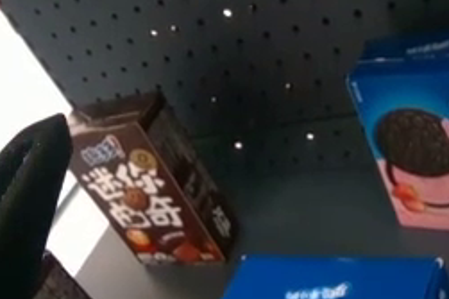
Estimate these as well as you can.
- Which vertical edge of the picture, left or right, is furthest from the blue box seen at x=437, y=83?
= left
- If you counted objects on each side of the photo's vertical midline, which side's count, left or right, would include the brown chocolate-snack box seen at x=135, y=163?
= left
- With col = int(2 * x / width), which index would the brown chocolate-snack box seen at x=135, y=163 get, column 0 or column 1?
= column 0
